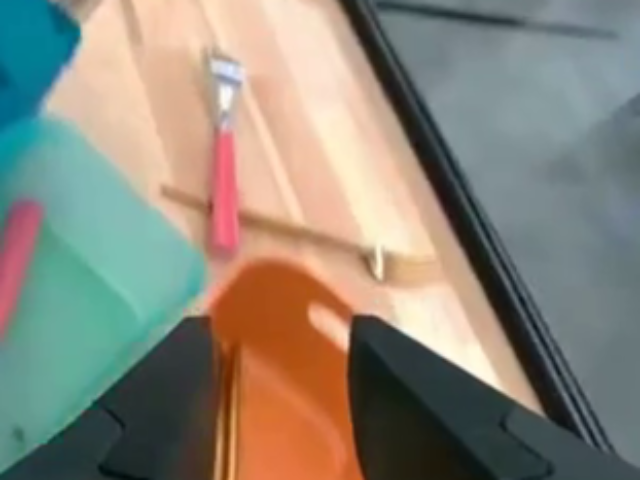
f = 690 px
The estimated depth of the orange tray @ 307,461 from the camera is 39.5 cm.
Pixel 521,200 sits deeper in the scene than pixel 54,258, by 204.2 cm.
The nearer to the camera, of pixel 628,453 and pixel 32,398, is pixel 32,398.
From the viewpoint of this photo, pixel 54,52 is 40.5 cm away.
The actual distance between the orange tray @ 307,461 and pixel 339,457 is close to 2.2 cm.
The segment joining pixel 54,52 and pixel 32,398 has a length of 21.1 cm.
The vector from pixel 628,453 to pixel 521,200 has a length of 84.3 cm.
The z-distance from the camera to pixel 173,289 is 37.5 cm.
